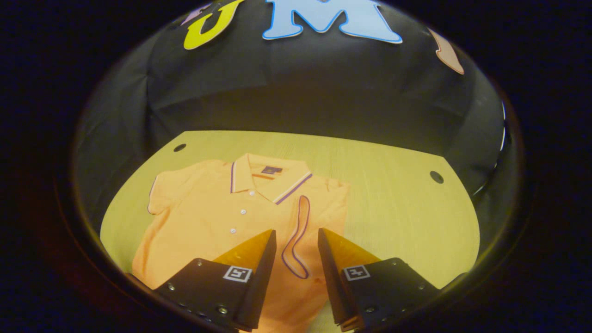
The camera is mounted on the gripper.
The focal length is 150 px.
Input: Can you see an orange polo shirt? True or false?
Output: True
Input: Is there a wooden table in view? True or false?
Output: True
